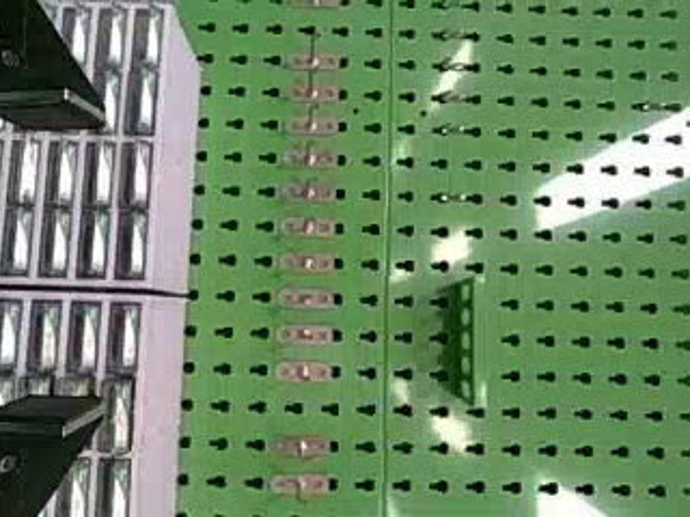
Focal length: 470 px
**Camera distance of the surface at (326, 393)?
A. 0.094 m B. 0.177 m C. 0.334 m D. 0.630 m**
D

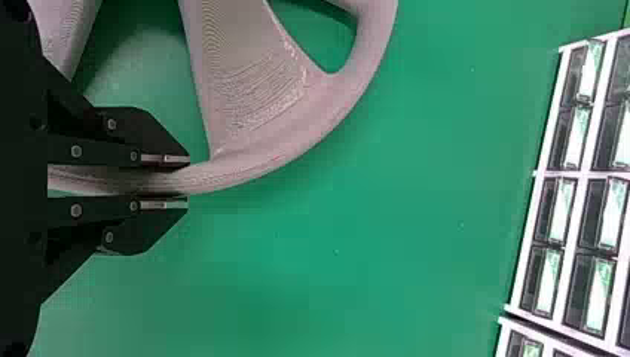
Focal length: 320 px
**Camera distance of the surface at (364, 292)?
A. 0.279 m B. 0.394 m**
A

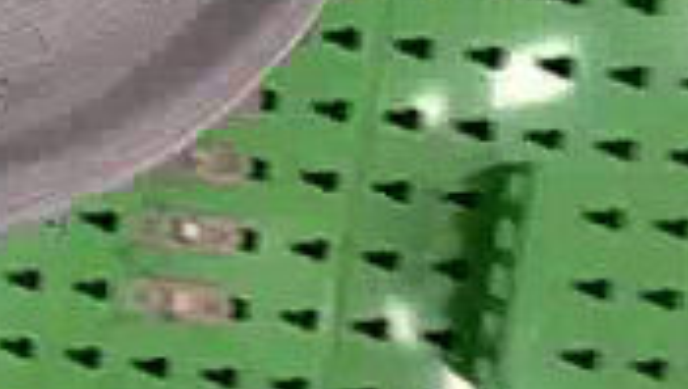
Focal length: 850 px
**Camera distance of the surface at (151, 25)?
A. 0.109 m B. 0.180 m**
B

